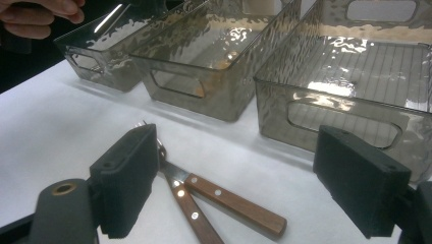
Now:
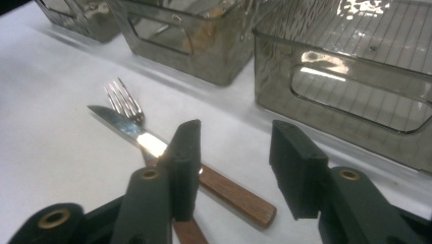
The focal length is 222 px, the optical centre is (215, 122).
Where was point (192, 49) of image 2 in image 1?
[204, 93]
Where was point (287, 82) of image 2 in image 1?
[285, 115]
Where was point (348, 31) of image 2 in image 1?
[333, 68]
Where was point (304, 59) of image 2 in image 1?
[295, 97]
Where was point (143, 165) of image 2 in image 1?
[169, 192]
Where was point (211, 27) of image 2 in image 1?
[219, 76]
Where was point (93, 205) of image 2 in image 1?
hidden
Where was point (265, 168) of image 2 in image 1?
[274, 188]
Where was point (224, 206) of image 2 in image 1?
[242, 222]
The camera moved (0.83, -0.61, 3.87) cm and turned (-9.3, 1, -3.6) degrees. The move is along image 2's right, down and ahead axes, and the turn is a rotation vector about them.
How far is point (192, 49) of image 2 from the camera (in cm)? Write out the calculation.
Same point in image 1: (204, 93)
Lens distortion: small
Corrected for the turn = (204, 93) rotated by (9.3, -1, 3.6) degrees = (203, 54)
Shift in x = 203 - 192 = 11 px
Pixels from centre = 203 - 215 = -12 px
Depth = (focal length × move right - pixels from centre × move ahead) / shift = (222 × 0.83 - (-12) × 3.87) / 11 = (184.26 - (-46.44)) / 11 = 230.7 / 11 = 21.0 cm
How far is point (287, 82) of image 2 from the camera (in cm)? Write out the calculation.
Same point in image 1: (285, 115)
Lens distortion: small
Corrected for the turn = (285, 115) rotated by (9.3, -1, 3.6) degrees = (283, 83)
Shift in x = 283 - 287 = -4 px, too small to triangulate
Depth ≈ 16.9 cm
